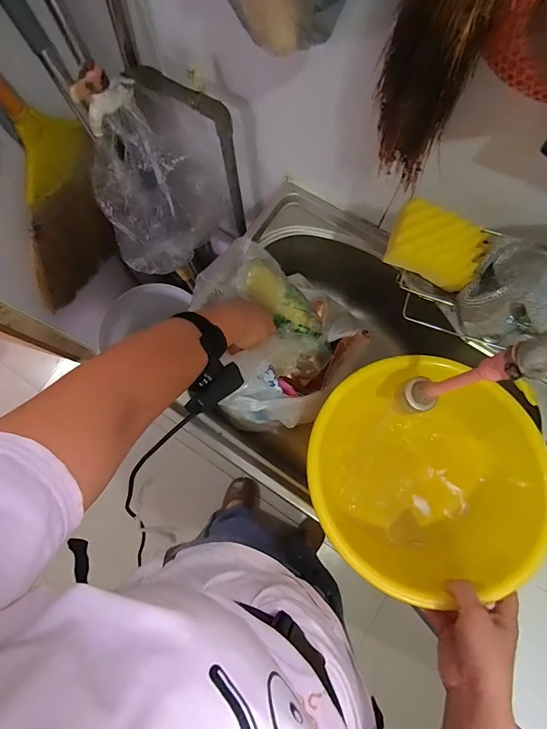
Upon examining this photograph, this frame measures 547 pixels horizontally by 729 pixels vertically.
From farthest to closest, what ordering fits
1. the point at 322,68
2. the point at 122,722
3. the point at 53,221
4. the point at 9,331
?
the point at 9,331 → the point at 53,221 → the point at 322,68 → the point at 122,722

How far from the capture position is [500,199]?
43.7cm

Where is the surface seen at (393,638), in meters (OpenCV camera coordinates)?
(0.367, 0.835, 1.145)

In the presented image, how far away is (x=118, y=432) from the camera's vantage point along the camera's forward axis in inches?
11.20

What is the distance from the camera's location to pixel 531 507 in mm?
427

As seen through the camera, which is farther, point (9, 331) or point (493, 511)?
point (9, 331)

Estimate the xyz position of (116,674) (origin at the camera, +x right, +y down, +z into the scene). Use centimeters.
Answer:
(-7.3, 14.4, 17.5)

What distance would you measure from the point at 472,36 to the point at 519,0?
0.03 metres

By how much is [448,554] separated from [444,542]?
0.01 meters

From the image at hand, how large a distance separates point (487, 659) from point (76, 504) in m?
0.37

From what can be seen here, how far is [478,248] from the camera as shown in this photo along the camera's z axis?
0.41 m

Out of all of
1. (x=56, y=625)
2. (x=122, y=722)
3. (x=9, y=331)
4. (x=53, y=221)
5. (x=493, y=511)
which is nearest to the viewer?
(x=122, y=722)

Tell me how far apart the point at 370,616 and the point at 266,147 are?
1.35m

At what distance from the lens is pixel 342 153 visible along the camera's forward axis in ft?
1.67

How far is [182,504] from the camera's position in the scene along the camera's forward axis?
1.13 meters

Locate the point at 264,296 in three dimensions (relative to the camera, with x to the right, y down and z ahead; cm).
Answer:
(-1.3, -9.9, 55.2)

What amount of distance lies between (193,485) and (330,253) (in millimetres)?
818

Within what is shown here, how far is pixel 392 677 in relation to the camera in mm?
1101

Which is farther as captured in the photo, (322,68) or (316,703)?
(322,68)

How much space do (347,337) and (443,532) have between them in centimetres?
30.8

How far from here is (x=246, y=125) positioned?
58.2 centimetres

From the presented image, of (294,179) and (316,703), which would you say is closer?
(316,703)

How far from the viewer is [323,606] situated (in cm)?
42.6
